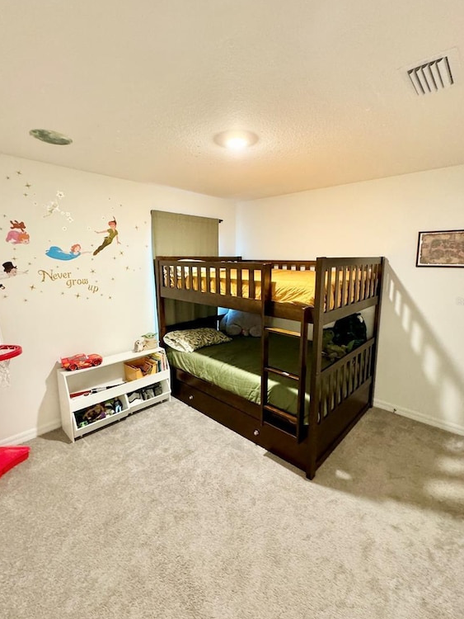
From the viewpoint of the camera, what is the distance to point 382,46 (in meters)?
1.01

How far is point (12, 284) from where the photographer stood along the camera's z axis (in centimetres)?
230

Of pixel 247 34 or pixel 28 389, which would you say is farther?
pixel 28 389

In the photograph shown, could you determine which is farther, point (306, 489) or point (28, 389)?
point (28, 389)

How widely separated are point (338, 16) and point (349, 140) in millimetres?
1070

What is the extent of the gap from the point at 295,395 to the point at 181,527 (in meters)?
1.08

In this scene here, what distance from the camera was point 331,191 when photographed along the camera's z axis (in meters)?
3.07

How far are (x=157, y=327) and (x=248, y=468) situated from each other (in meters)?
1.85

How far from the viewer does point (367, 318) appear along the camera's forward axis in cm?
294

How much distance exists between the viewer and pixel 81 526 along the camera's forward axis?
1708mm

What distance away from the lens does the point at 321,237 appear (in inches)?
127

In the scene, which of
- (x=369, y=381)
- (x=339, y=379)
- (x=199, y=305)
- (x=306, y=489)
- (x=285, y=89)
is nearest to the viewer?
(x=285, y=89)

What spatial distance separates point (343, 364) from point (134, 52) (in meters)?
2.31

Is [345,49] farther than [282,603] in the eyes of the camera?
No

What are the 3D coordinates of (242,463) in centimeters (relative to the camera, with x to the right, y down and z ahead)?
(8, 118, 221)

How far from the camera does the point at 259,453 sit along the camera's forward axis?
7.64ft

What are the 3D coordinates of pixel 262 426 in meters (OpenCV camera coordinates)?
(0.25, 0.95, 2.33)

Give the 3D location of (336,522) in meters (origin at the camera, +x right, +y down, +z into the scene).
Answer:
(0.63, 1.28, 1.73)

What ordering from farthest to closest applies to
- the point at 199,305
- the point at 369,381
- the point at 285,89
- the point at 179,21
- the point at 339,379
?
1. the point at 199,305
2. the point at 369,381
3. the point at 339,379
4. the point at 285,89
5. the point at 179,21

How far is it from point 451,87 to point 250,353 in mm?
2372

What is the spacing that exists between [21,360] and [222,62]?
103 inches

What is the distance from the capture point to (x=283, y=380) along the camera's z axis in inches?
88.6

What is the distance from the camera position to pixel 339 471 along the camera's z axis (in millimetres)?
2137
